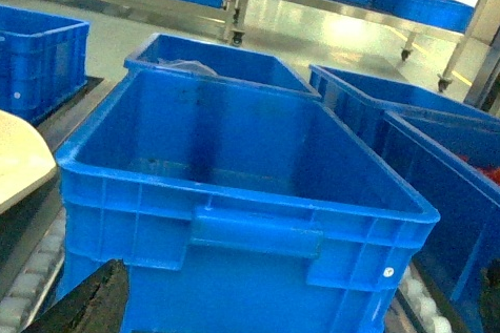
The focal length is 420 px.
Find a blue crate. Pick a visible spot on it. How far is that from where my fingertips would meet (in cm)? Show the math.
Where the fingertips would meet: at (288, 259), depth ≈ 10.1 cm
Blue crate: at (241, 210), depth ≈ 32.6 cm
Forward = object depth - fingertip depth = 32.6 - 10.1 = 22.5 cm
Right of the fingertips ≈ -1.7 cm
Down from the fingertips ≈ 1.3 cm
Total distance = √(forward² + right² + down²) = √(22.5² + (-1.7)² + 1.3²) = 22.6 cm
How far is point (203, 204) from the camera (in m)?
0.321
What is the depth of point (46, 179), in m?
0.289
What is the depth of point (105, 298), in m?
0.086
